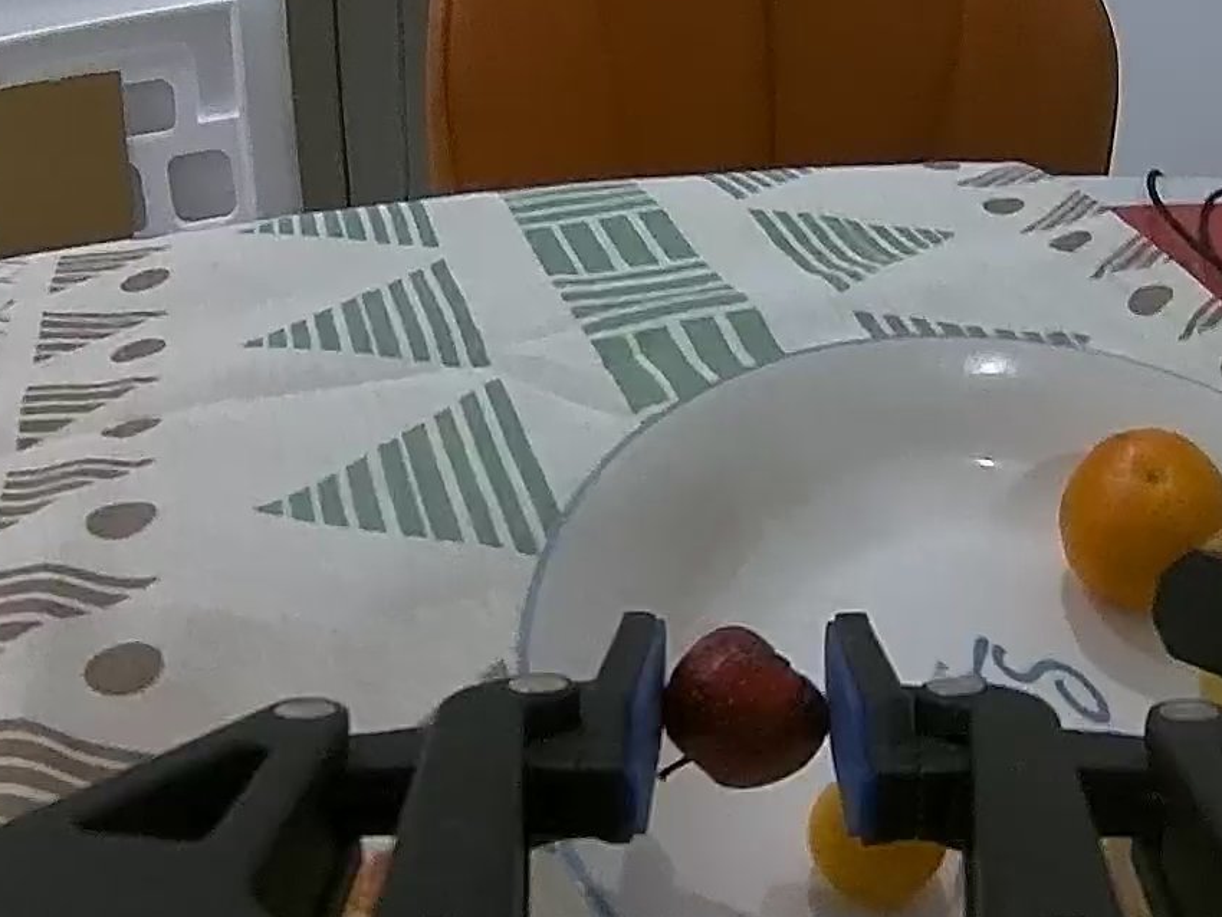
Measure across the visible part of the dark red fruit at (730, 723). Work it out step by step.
Real span ≈ 1.7 cm
Endpoints: (695, 762), (788, 662)
Span in the image = sqrt((788 - 695)^2 + (762 - 662)^2) = 137 px
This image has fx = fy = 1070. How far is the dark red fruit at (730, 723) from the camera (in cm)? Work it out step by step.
Distance = focal length * real span / span in the image = 1070 * 1.7 / 137 = 13.3 cm
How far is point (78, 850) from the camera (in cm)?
6.1
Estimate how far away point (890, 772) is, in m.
0.098
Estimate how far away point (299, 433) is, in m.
0.270
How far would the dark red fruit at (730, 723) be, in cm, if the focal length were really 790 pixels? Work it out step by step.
Distance = focal length * real span / span in the image = 790 * 1.7 / 137 = 9.8 cm
